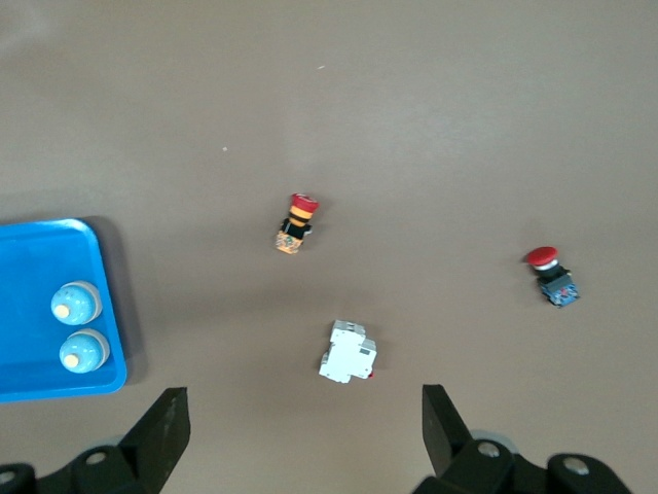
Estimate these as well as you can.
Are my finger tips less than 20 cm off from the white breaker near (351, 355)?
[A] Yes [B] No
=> [B] No
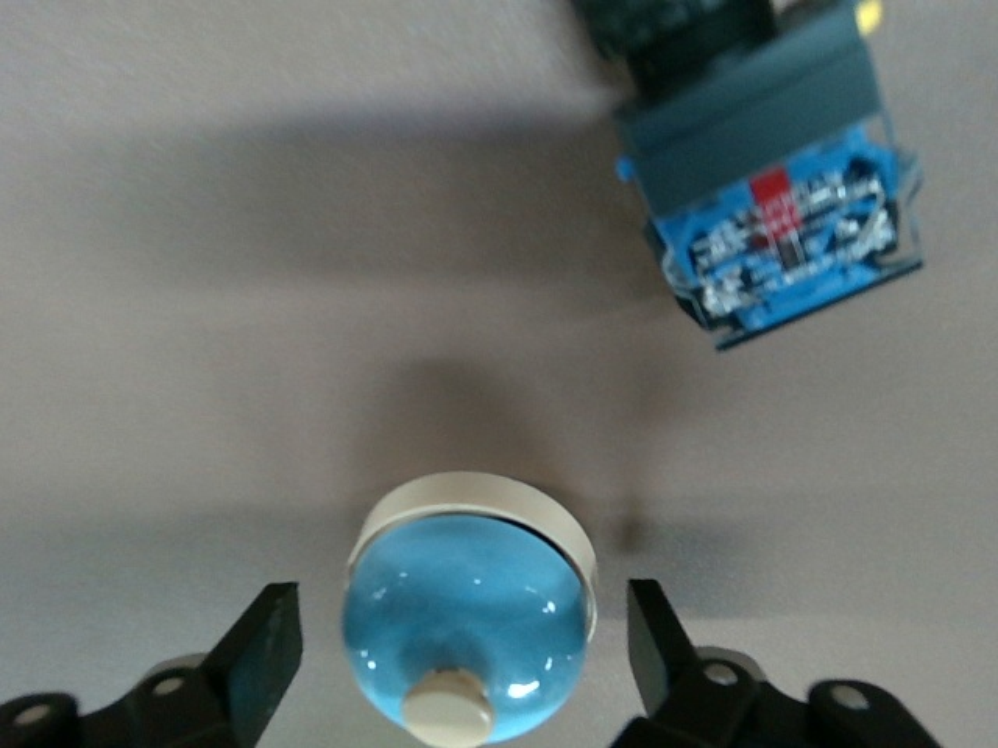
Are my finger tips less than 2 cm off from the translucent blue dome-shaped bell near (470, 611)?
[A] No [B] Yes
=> [A] No
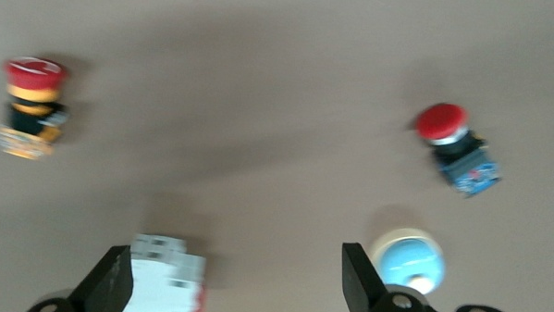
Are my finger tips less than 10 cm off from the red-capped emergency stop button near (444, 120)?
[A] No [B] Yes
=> [A] No
